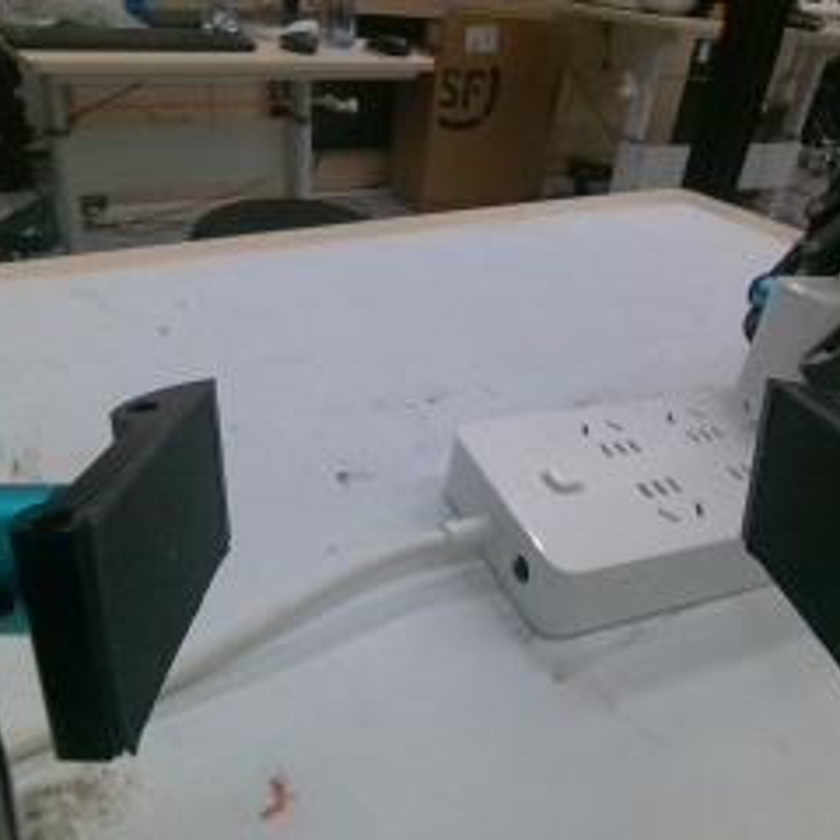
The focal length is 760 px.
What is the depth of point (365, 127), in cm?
272.7
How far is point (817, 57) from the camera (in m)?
2.421
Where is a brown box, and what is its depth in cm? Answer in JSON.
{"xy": [477, 110], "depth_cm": 262.0}
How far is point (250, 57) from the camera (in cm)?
139.4
